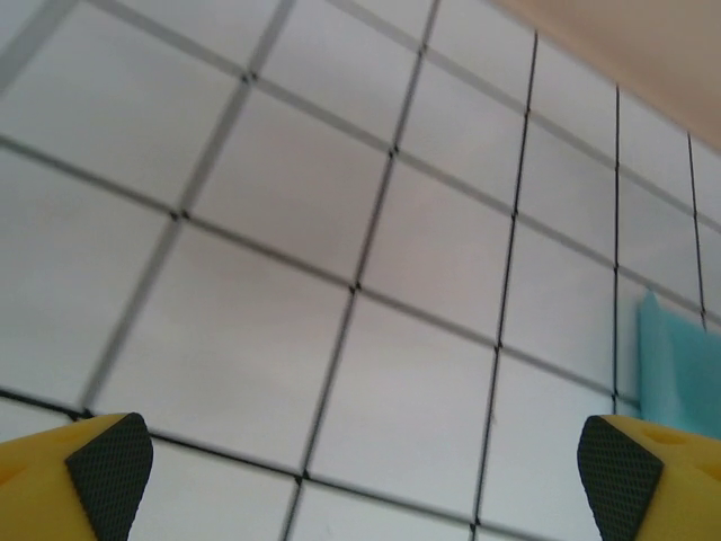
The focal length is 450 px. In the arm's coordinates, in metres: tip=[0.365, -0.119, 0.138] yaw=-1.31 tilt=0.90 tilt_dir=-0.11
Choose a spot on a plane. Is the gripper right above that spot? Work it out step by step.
Plane: at (676, 365)
Where the gripper would land: (246, 438)
Offset right in the image ≈ 0.300 m
Offset up in the image ≈ 0.049 m
Image right, in the arm's axes = (cos(yaw), sin(yaw)) = (cos(-1.31), sin(-1.31)) = (0.258, -0.966)
Image up, in the arm's axes = (-sin(yaw), cos(yaw)) = (0.966, 0.258)
Move = offset right · image right + offset up · image up = 0.300 · (0.258, -0.966) + 0.049 · (0.966, 0.258) = (0.125, -0.277) m
New position = tip + move = (0.365, -0.119) + (0.125, -0.277) = (0.490, -0.396) m
Length of the move = √(0.125² + (-0.277)²) = 0.304 m
Lined up (within 0.02 m)? 0.304 ≥ 0.02, so no
